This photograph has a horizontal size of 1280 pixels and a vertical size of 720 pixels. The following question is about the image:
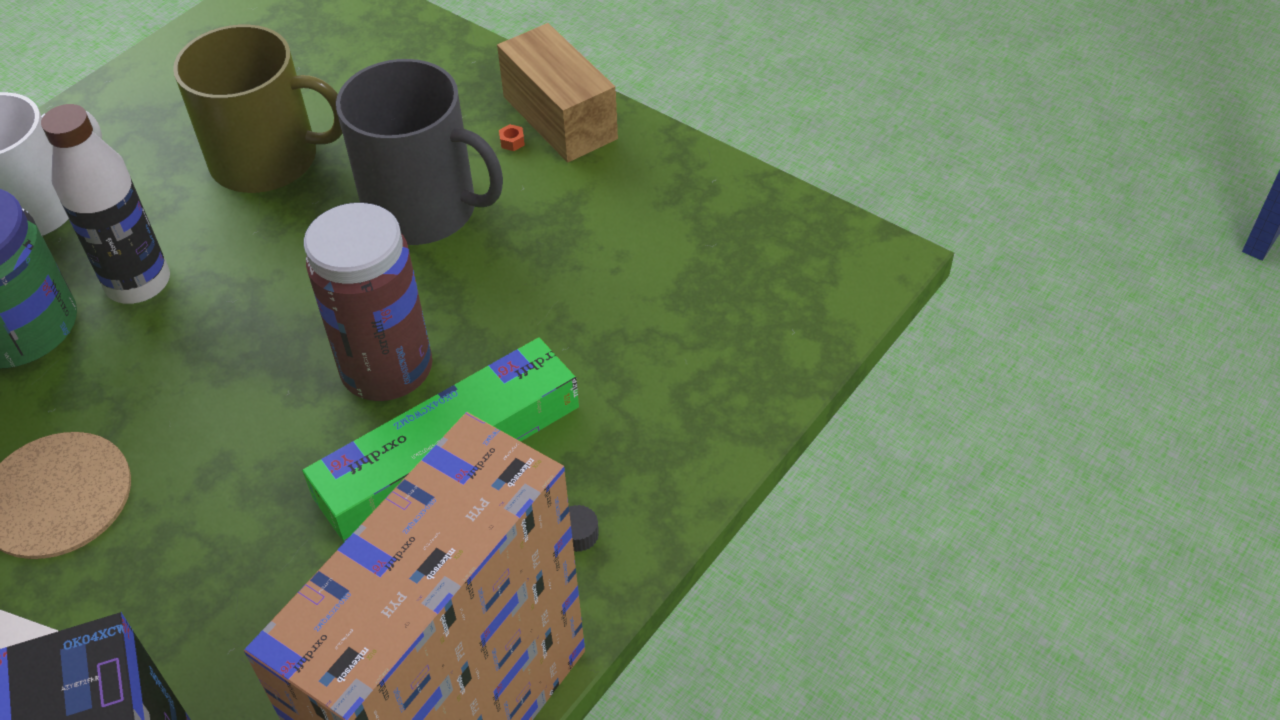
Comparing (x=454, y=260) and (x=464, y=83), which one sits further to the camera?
(x=464, y=83)

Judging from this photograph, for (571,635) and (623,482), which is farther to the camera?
(623,482)

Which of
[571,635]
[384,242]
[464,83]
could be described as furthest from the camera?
[464,83]

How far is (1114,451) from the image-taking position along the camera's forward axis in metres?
1.805

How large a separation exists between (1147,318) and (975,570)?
513 mm

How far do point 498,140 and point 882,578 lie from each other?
0.833 meters

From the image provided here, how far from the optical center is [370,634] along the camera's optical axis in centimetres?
62.3

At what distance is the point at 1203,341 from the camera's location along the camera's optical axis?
1.921 m

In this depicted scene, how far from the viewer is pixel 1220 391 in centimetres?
186.4

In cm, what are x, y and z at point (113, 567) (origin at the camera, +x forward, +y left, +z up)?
(88.0, 34.0, -13.4)

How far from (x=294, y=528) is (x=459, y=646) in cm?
26.9

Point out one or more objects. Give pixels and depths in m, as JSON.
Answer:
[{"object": "bottle", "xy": [104, 208], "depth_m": 0.953}, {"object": "mug", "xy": [256, 120], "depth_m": 1.046}]

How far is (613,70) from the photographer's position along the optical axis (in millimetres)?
2328

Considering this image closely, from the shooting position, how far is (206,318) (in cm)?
101.4

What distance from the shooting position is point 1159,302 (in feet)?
6.459

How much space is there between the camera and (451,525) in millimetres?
659

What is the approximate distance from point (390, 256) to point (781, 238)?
0.328 m

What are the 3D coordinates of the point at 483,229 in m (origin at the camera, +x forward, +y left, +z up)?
(1.067, 0.123, 0.102)
